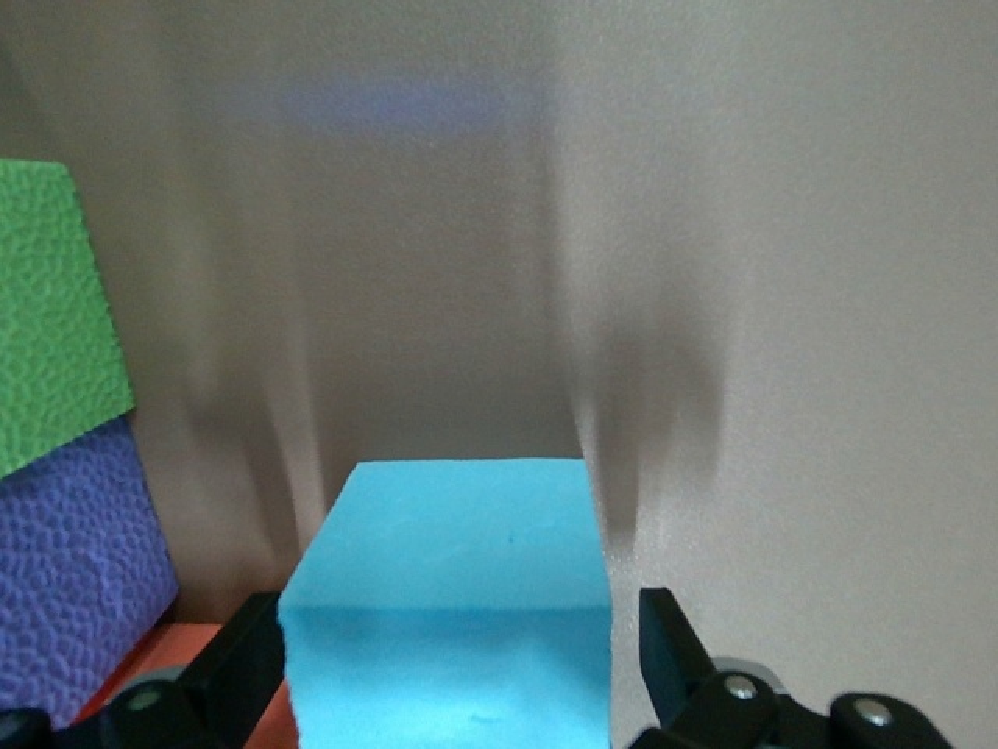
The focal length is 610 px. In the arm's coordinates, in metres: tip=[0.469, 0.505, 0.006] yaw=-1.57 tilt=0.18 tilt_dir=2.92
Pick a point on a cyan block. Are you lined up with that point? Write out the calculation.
Cyan block: at (451, 601)
Spot straight below the gripper: (465, 575)
Error right in the picture ≈ 0.003 m
Error up in the picture ≈ 0.034 m (measured parallel to the ground, though from here the point appears below the landing spot)
Picture right, in the arm's axes = (cos(yaw), sin(yaw)) = (cos(-1.57), sin(-1.57)) = (0.001, -1.000)
Picture up, in the arm's axes = (-sin(yaw), cos(yaw)) = (1.000, 0.001)
Move = error right × picture right + error up × picture up = 0.003 × (0.001, -1.000) + 0.034 × (1.000, 0.001) = (0.034, -0.003) m
Goal = tip + move = (0.469, 0.505) + (0.034, -0.003) = (0.503, 0.502) m
Distance to move = √(0.034² + (-0.003)²) = 0.034 m
Lined up (within 0.02 m)? 0.034 ≥ 0.02, so no
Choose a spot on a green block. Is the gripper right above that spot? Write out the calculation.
Green block: at (55, 314)
Spot straight below the gripper: (465, 575)
Error right in the picture ≈ -0.090 m
Error up in the picture ≈ 0.080 m
Picture right, in the arm's axes = (cos(yaw), sin(yaw)) = (cos(-1.57), sin(-1.57)) = (0.001, -1.000)
Picture up, in the arm's axes = (-sin(yaw), cos(yaw)) = (1.000, 0.001)
Move = error right × picture right + error up × picture up = -0.090 × (0.001, -1.000) + 0.080 × (1.000, 0.001) = (0.080, 0.090) m
Goal = tip + move = (0.469, 0.505) + (0.080, 0.090) = (0.549, 0.595) m
Distance to move = √(0.080² + 0.090²) = 0.120 m
Lined up (within 0.02 m)? 0.120 ≥ 0.02, so no
